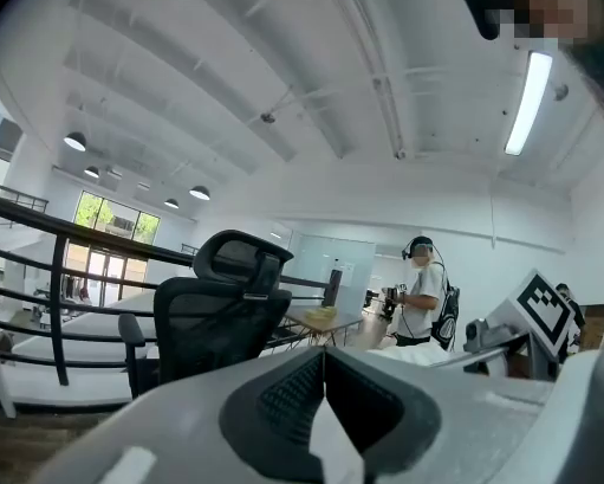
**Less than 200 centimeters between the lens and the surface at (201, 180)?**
nope

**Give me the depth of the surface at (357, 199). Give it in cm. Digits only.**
287.1

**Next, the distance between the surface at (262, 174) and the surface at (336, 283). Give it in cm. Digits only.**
323.1

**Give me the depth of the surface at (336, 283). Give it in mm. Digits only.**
2792

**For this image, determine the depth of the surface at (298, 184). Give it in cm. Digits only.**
366.7

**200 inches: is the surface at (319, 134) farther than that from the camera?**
nope

